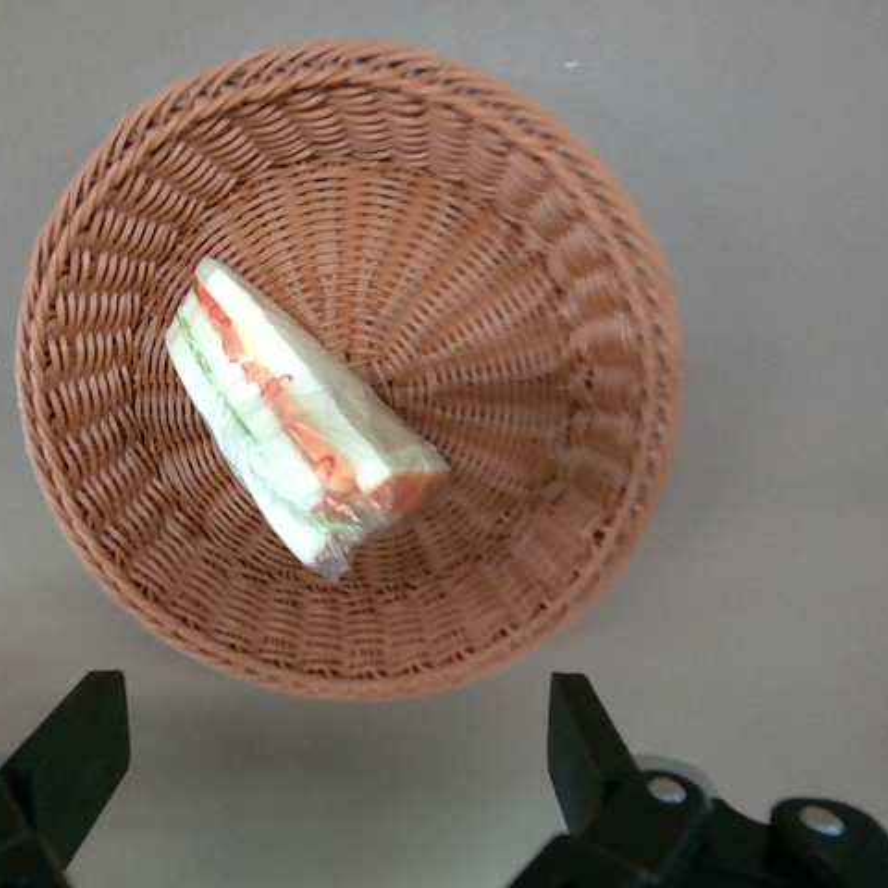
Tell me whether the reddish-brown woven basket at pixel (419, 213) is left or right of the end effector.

Relative to the gripper, the reddish-brown woven basket at pixel (419, 213) is on the right.

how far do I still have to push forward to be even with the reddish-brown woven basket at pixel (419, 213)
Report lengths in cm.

The gripper's remaining advance to be level with the reddish-brown woven basket at pixel (419, 213) is 19.4 cm.

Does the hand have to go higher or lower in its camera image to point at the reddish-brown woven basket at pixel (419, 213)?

To aim directly at the reddish-brown woven basket at pixel (419, 213), the end effector must shift, in its own camera frame, up.

